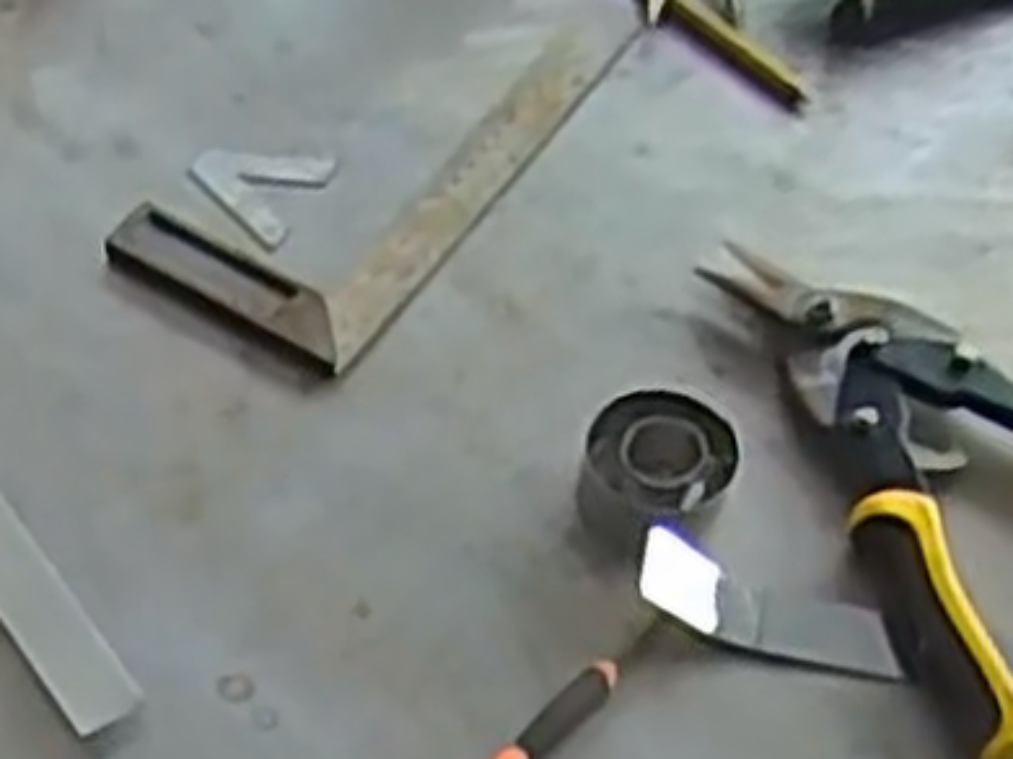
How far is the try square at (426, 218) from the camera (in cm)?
76.7
